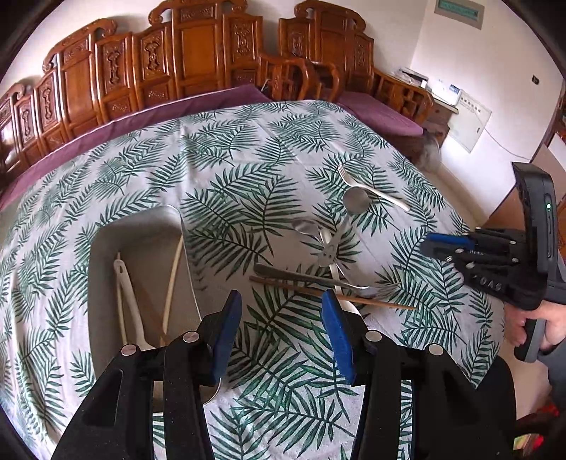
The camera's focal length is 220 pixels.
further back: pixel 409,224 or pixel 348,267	pixel 409,224
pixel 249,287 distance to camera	0.235 m
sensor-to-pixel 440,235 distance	0.193 m
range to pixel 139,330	0.178 m
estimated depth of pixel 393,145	0.923 m
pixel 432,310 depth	0.234 m
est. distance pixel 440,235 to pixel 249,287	0.221 m
